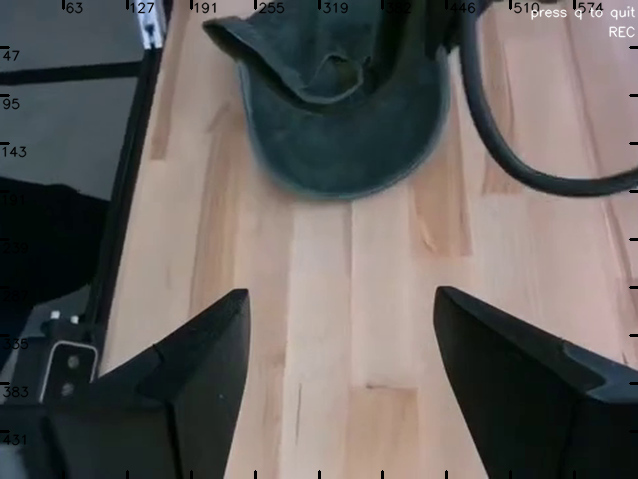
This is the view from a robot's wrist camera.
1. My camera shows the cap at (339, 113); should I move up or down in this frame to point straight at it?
The gripper should go up.
